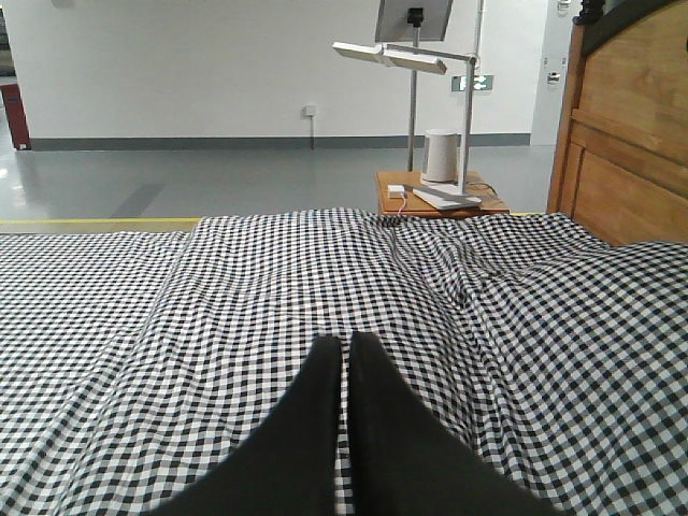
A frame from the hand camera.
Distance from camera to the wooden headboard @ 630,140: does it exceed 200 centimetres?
Nope.
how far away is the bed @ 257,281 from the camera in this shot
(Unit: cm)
108.6 centimetres.
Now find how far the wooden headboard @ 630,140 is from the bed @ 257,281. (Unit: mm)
831 millimetres.
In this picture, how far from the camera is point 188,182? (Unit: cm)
379.5 centimetres.
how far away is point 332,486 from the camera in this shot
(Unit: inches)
2.5 inches.
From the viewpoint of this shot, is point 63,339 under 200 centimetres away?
Yep.
